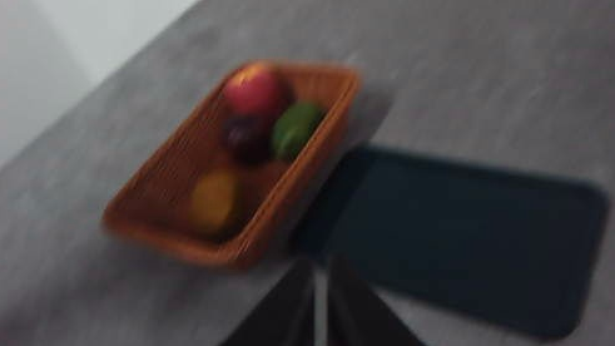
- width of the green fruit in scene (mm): 40
